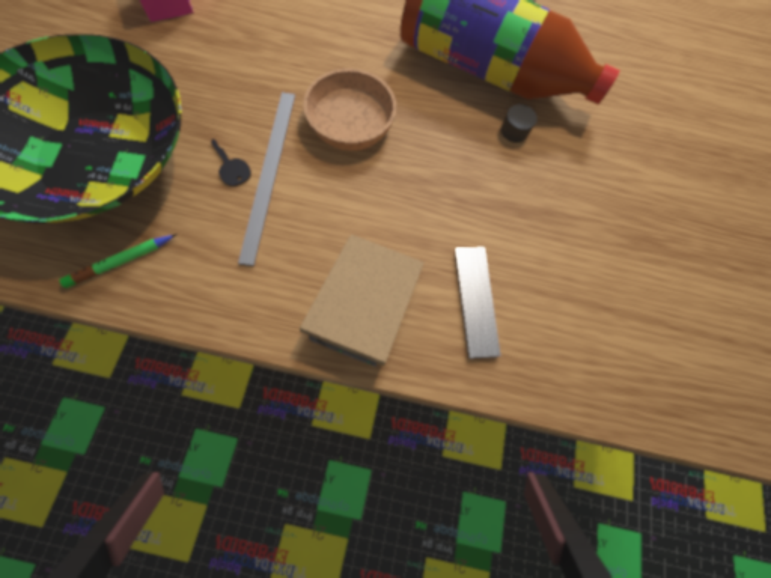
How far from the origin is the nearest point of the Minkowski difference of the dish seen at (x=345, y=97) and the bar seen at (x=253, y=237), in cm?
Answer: 1.8
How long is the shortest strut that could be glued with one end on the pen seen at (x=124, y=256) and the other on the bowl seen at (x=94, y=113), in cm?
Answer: 3.0
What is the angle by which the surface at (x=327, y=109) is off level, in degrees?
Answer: 0
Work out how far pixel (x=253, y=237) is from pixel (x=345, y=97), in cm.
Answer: 15.9
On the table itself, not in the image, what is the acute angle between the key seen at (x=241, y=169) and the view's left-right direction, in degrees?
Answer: 55
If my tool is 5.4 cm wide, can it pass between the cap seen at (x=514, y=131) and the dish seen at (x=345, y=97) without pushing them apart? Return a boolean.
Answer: True
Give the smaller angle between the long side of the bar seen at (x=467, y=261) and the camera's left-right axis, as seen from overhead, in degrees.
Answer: 87
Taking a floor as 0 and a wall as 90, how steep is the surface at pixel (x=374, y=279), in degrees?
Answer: 13
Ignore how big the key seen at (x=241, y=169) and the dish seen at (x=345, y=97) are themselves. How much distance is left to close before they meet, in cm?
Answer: 6.2
